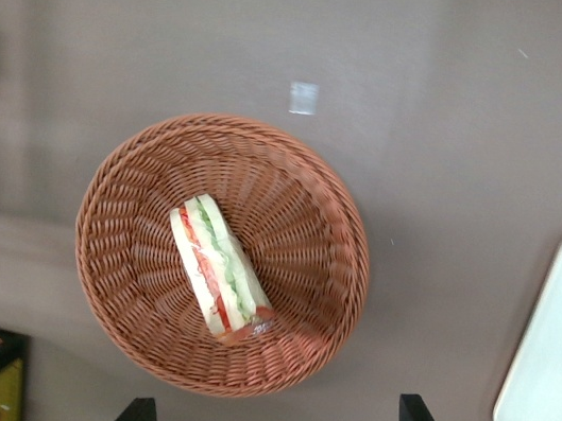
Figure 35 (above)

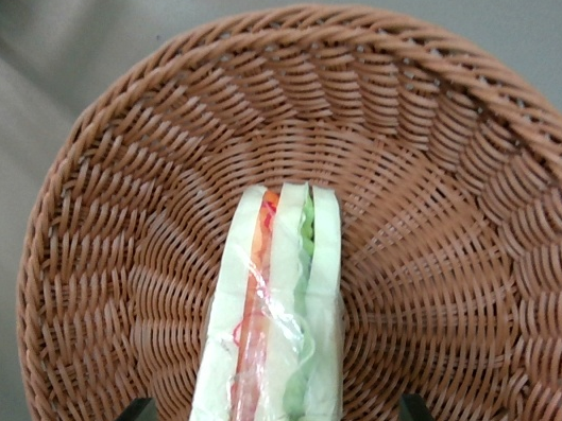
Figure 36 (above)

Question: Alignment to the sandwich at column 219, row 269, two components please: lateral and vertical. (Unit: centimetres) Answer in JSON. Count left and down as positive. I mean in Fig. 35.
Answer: {"left_cm": 6.5, "down_cm": -0.1}

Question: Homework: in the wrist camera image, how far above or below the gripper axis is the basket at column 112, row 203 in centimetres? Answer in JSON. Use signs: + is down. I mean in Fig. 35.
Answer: {"down_cm": -5.8}

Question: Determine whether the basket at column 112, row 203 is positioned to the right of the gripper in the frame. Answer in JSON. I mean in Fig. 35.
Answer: {"answer": false}

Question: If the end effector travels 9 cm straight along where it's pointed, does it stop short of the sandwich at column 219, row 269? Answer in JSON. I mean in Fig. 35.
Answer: {"answer": true}

